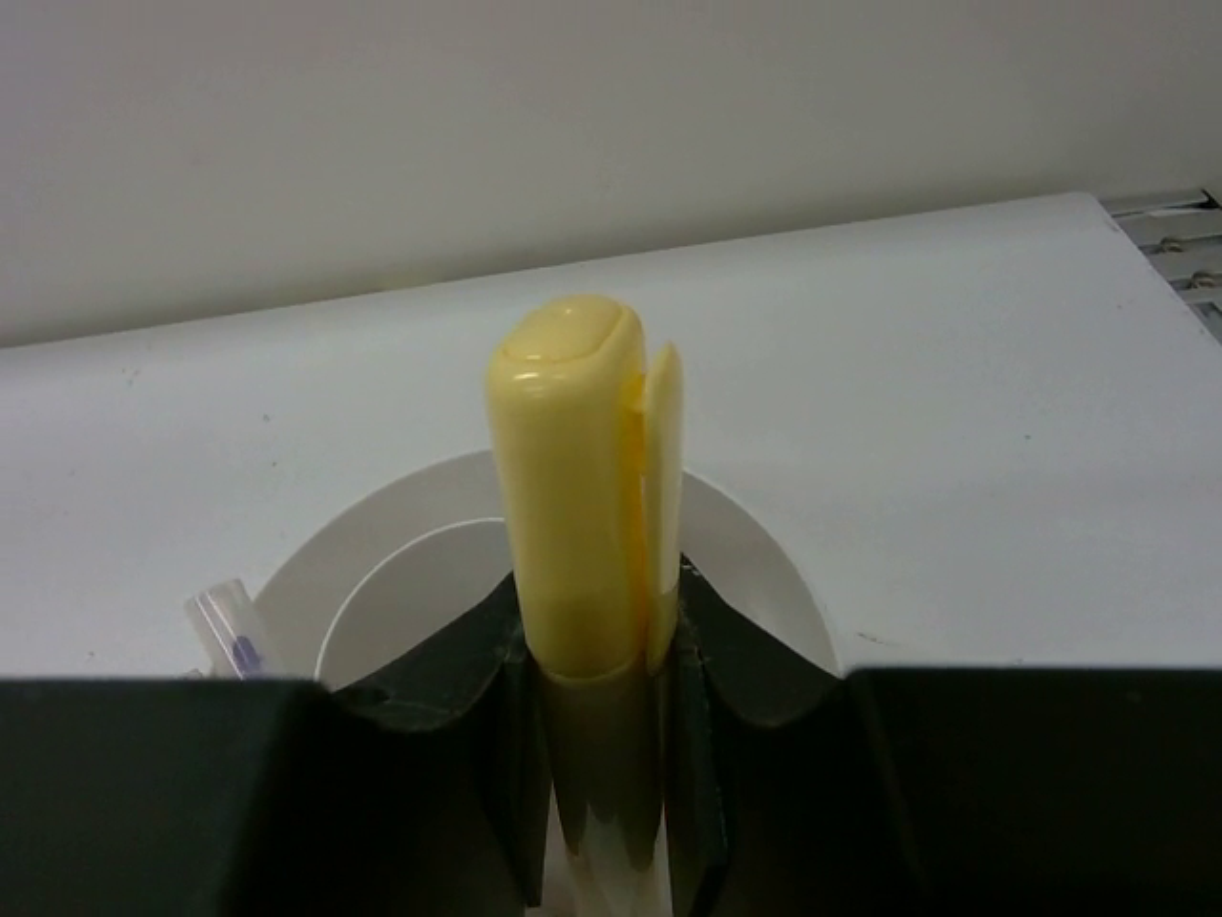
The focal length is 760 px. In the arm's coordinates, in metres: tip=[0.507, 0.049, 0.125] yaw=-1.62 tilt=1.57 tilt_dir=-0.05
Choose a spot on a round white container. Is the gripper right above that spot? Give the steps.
Round white container: at (776, 574)
Spot straight below the gripper: (658, 770)
Offset right in the picture ~ 0.036 m
Offset up in the picture ~ 0.017 m
Picture right, in the arm's axes = (cos(yaw), sin(yaw)) = (cos(-1.62), sin(-1.62)) = (-0.049, -0.999)
Picture up, in the arm's axes = (-sin(yaw), cos(yaw)) = (0.999, -0.049)
Move = offset right * picture right + offset up * picture up = 0.036 * (-0.049, -0.999) + 0.017 * (0.999, -0.049) = (0.015, -0.037) m
New position = tip + move = (0.507, 0.049) + (0.015, -0.037) = (0.522, 0.012) m
Distance to move = sqrt(0.015**2 + (-0.037)**2) = 0.040 m
Lined up (within 0.02 m)? 0.040 >= 0.02, so no
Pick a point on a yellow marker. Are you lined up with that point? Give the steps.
Yellow marker: at (573, 480)
Spot straight below the gripper: (658, 770)
Offset right in the picture ~ 0.004 m
Offset up in the picture ~ -0.029 m (measured in the arm's xy plane; from this camera angle, the point appears above the landing spot)
Picture right, in the arm's axes = (cos(yaw), sin(yaw)) = (cos(-1.62), sin(-1.62)) = (-0.049, -0.999)
Picture up, in the arm's axes = (-sin(yaw), cos(yaw)) = (0.999, -0.049)
Move = offset right * picture right + offset up * picture up = 0.004 * (-0.049, -0.999) + (-0.029) * (0.999, -0.049) = (-0.029, -0.003) m
New position = tip + move = (0.507, 0.049) + (-0.029, -0.003) = (0.478, 0.046) m
Distance to move = sqrt((-0.029)**2 + (-0.003)**2) = 0.029 m
Lined up (within 0.02 m)? 0.029 >= 0.02, so no
